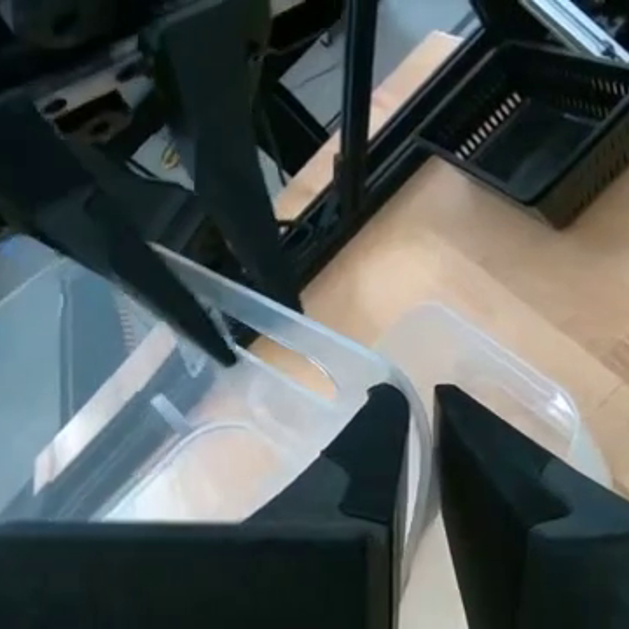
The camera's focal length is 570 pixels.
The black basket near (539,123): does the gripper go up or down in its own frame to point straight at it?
Up.
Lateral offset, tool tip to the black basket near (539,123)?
13.4 cm right.
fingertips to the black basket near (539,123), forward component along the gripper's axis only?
40.8 cm.
